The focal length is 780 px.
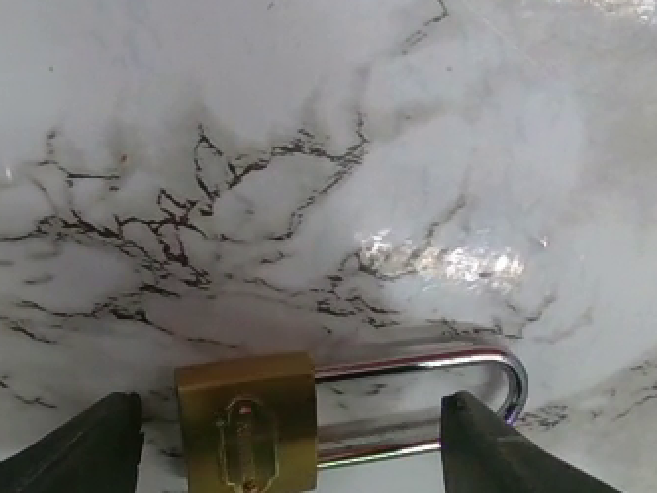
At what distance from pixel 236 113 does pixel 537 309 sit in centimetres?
7.7

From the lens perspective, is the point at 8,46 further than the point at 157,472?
No

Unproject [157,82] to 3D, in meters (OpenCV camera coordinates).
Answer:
(-0.028, -0.027, 0.131)

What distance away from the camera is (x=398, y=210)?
0.492 feet

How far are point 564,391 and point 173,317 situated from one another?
0.298 ft

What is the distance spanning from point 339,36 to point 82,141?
0.047 meters

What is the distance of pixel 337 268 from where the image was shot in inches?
5.93

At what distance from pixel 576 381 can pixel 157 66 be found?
0.114 metres

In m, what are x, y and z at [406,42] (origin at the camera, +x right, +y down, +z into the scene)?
(0.014, -0.035, 0.139)

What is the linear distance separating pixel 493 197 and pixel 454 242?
12mm

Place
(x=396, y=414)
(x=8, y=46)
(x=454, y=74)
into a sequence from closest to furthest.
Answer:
(x=8, y=46)
(x=454, y=74)
(x=396, y=414)

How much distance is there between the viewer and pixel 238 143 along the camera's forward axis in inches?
5.42

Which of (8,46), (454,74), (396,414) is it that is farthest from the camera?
(396,414)

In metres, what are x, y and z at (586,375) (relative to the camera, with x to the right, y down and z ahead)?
(0.059, 0.030, 0.176)

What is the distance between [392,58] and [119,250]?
5.9 cm

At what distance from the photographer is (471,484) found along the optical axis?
117 mm

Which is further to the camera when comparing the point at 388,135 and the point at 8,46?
the point at 388,135

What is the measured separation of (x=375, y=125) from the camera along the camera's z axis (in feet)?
0.470

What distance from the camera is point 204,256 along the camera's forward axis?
143 millimetres

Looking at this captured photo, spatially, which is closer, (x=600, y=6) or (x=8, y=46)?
(x=8, y=46)

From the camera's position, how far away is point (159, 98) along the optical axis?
0.132 metres

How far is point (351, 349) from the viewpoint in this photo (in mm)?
158

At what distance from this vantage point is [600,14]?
14.7 cm
